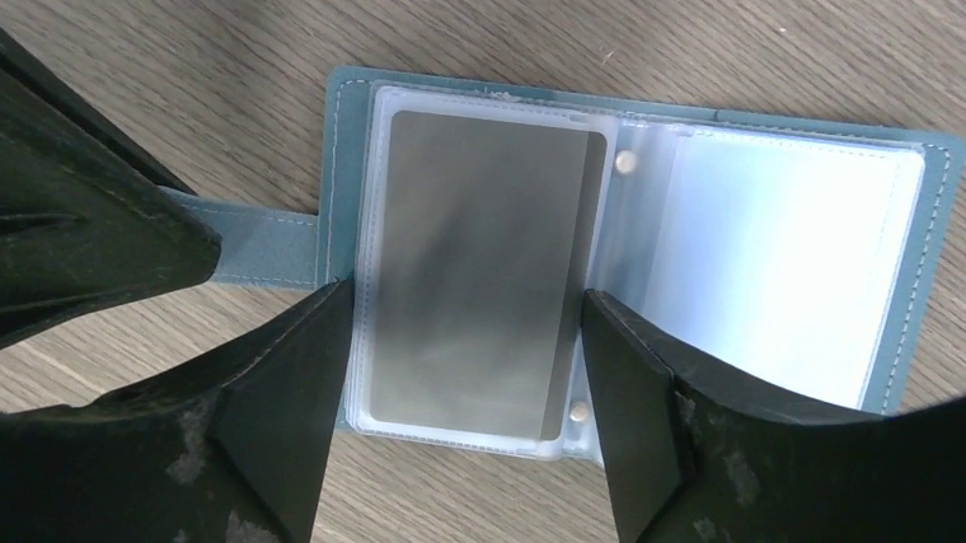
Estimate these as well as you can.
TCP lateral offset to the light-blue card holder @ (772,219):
80 mm to the right
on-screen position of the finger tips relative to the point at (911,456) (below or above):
above
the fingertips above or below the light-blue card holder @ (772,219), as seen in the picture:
below
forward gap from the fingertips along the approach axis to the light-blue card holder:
12 mm
